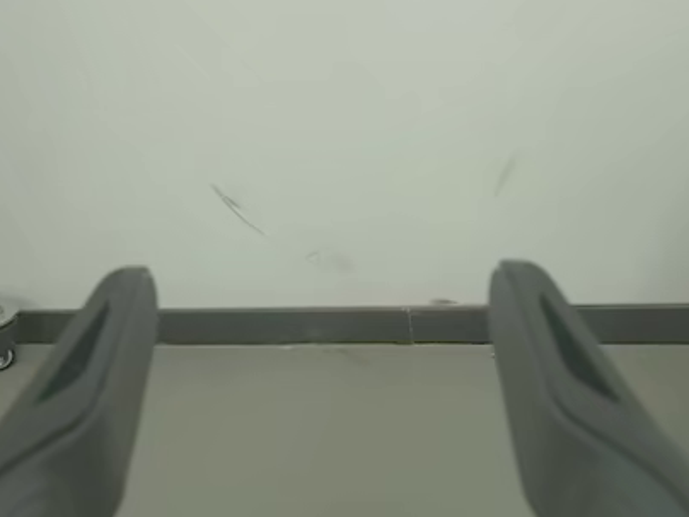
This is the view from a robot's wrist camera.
- I'd like to know which is nearer the camera: the point at (128, 314) or the point at (331, 256).
A. the point at (128, 314)
B. the point at (331, 256)
- A. the point at (128, 314)
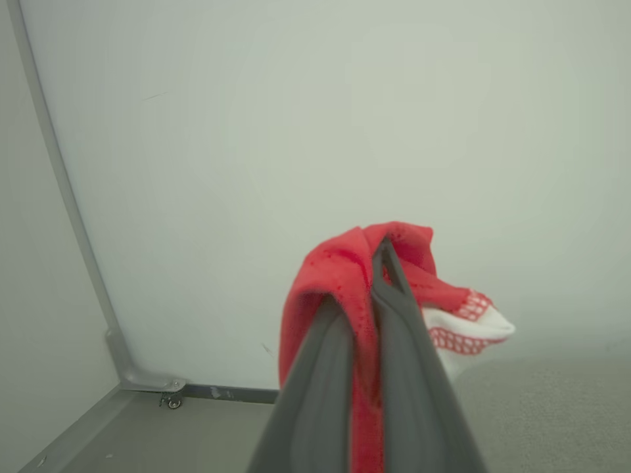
- I'd like to know which is nearer the camera: the point at (351, 121) or the point at (182, 190).
A. the point at (351, 121)
B. the point at (182, 190)
- A. the point at (351, 121)
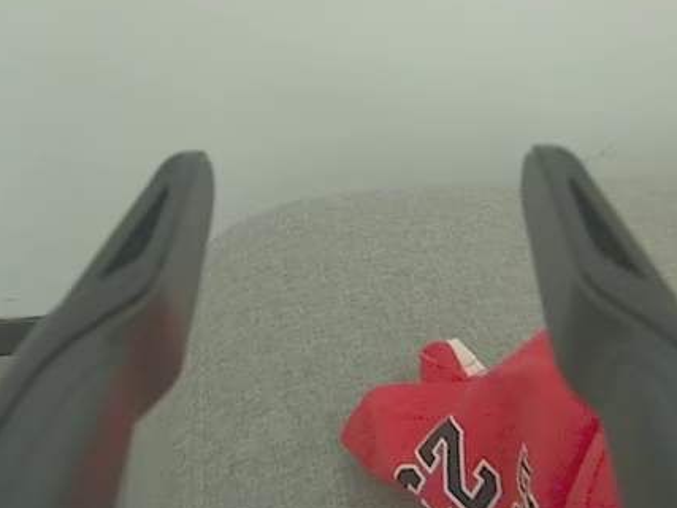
- I'd like to know which is nearer the camera: the point at (501, 5) or the point at (443, 297).
A. the point at (443, 297)
B. the point at (501, 5)
- A. the point at (443, 297)
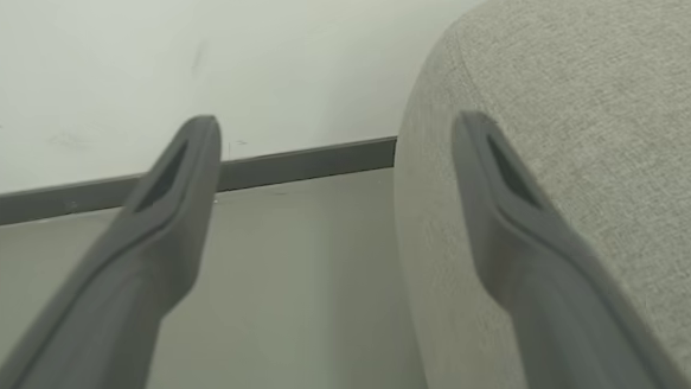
- I'd like to know which is nearer the camera: the point at (503, 65) or the point at (373, 155).
A. the point at (373, 155)
B. the point at (503, 65)
- B. the point at (503, 65)
